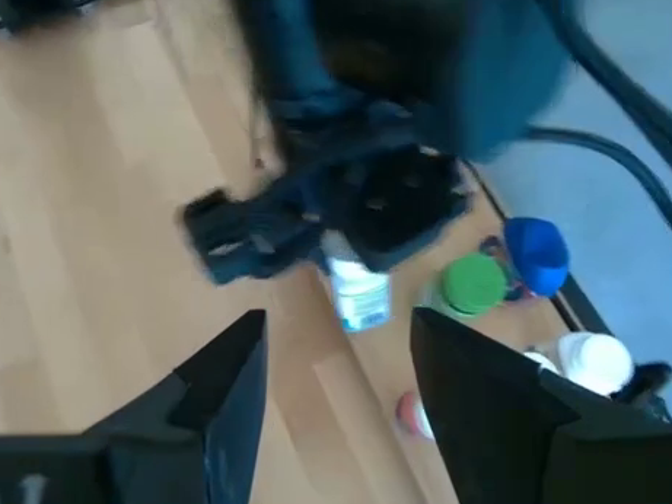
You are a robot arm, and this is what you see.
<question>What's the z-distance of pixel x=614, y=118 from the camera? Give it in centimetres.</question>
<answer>Roughly 162.0 cm from the viewpoint.</answer>
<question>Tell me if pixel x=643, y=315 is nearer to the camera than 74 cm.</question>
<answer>No</answer>
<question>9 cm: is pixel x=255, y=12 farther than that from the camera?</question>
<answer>Yes</answer>
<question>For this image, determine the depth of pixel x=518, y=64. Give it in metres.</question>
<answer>Depth: 0.147 m.</answer>
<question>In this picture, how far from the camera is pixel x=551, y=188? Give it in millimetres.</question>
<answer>Roughly 1501 mm from the viewpoint.</answer>
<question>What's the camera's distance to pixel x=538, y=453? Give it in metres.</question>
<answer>0.063 m or so.</answer>
